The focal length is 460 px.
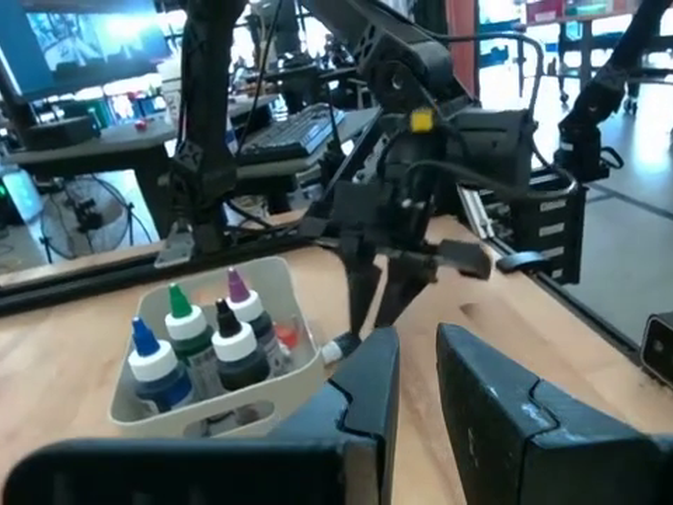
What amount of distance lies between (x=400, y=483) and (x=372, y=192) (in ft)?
0.678

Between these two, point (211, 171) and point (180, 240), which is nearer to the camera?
point (211, 171)

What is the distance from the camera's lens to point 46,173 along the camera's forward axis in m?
1.120

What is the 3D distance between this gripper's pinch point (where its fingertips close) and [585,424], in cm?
5.2

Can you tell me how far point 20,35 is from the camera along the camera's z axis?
1032 millimetres

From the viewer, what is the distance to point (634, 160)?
321.8 cm

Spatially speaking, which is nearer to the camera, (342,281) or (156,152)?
(342,281)

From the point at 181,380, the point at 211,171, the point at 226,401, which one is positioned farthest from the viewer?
the point at 211,171

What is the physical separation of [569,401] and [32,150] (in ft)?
4.328

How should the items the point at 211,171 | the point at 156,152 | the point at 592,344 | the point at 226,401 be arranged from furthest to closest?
the point at 156,152 > the point at 211,171 > the point at 592,344 > the point at 226,401

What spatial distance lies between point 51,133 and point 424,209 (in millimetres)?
1059

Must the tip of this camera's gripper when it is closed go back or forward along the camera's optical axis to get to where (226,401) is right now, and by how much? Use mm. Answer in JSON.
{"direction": "forward", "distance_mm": 172}

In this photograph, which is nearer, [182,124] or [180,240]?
[182,124]

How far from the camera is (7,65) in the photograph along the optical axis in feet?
3.289

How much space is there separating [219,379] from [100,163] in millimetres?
931

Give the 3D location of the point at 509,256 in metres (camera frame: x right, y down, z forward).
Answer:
(0.208, 0.004, 0.529)

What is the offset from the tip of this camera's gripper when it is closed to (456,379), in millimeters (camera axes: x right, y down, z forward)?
(5, 4, -22)

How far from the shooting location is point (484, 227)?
1.997 ft

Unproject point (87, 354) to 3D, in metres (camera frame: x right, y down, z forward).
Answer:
(-0.274, 0.113, 0.521)

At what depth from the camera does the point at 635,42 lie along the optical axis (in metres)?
0.613

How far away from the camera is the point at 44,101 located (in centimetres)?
113.6

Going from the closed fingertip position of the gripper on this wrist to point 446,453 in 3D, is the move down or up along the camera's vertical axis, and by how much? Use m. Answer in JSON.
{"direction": "down", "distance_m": 0.119}

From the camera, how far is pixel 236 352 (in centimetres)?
29.8

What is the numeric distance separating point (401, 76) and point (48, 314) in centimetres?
55.8

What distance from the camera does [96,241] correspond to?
317.5 centimetres

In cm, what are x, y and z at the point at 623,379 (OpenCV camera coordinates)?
(22.1, 9.8, 33.1)

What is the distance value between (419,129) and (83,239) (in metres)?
3.333
